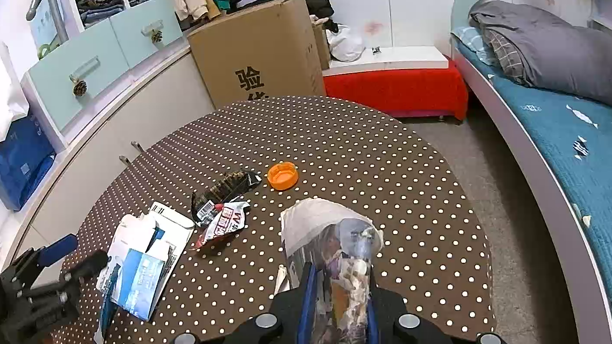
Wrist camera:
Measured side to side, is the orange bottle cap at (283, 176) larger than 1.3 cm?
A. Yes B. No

A. Yes

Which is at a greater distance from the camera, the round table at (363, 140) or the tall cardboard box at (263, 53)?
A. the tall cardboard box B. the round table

A. the tall cardboard box

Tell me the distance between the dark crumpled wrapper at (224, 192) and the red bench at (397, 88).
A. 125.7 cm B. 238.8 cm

A. 125.7 cm

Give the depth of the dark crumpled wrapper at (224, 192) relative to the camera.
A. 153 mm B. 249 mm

B. 249 mm

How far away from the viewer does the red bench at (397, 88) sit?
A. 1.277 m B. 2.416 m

A. 1.277 m

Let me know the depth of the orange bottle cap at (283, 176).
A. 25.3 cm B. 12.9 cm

A. 25.3 cm

